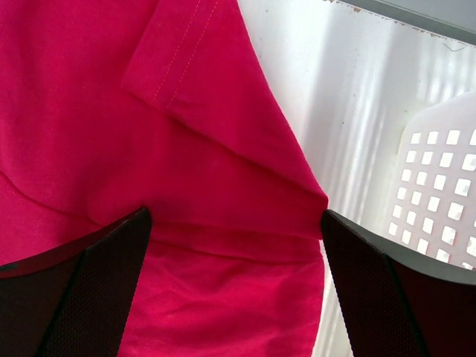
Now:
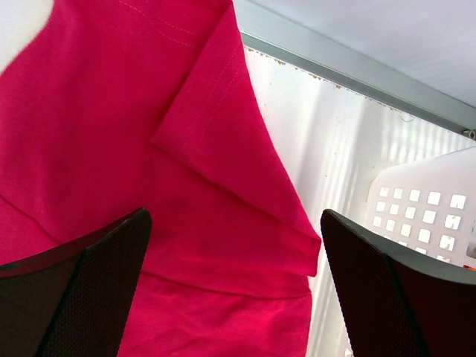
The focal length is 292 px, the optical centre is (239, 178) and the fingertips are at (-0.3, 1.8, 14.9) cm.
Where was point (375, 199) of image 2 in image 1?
[406, 149]
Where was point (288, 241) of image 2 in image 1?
[293, 202]
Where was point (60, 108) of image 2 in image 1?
[15, 51]
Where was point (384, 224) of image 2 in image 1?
[415, 178]
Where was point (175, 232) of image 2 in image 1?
[160, 188]
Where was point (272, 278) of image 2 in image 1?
[275, 241]
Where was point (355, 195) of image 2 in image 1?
[381, 145]
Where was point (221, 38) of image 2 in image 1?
out of view
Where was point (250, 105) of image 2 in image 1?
[239, 41]
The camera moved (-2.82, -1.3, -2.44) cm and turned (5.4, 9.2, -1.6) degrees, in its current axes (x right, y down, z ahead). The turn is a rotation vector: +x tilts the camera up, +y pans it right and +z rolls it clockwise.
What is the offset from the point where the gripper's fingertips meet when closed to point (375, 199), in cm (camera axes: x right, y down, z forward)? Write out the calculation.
Match in image 1: (406, 149)
Lens distortion: small
With the camera's turn undone = (406, 149) rotated by (-5.4, -9.2, 1.6) degrees = (348, 181)
Parallax in x = 348 - 375 = -27 px
Pixels from centre = 348 - 239 = 109 px
Depth = (focal length * move right - pixels from centre * move ahead) / parallax = (292 * (-2.82) - 109 * (-2.44)) / (-27) = (-823.44 - (-265.96)) / (-27) = -557.48 / (-27) = 20.6 cm
Right of the camera = (x - centre x) * depth / focal length = (375 - 239) * 20.6 / 292 = 9.6 cm
Down from the camera = (y - centre y) * depth / focal length = (199 - 178) * 20.6 / 292 = 1.5 cm
Offset = (right, down, depth) - fingertips = (9.6, 1.5, 20.6) - (-0.3, 1.8, 14.9) = (9.9, -0.3, 5.7) cm
Would the fingertips close on that exact spot? no
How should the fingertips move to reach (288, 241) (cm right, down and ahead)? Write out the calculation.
Match in image 1: (293, 202)
Lens distortion: small
With the camera's turn undone = (293, 202) rotated by (-5.4, -9.2, 1.6) degrees = (245, 230)
Parallax in x = 245 - 288 = -43 px
Pixels from centre = 245 - 239 = 6 px
Depth = (focal length * move right - pixels from centre * move ahead) / parallax = (292 * (-2.82) - 6 * (-2.44)) / (-43) = (-823.44 - (-14.64)) / (-43) = -808.8 / (-43) = 18.8 cm
Right of the camera = (x - centre x) * depth / focal length = (288 - 239) * 18.8 / 292 = 3.2 cm
Down from the camera = (y - centre y) * depth / focal length = (241 - 178) * 18.8 / 292 = 4.1 cm
Offset = (right, down, depth) - fingertips = (3.2, 4.1, 18.8) - (-0.3, 1.8, 14.9) = (3.5, 2.3, 3.9) cm
Would the fingertips close on that exact spot? no
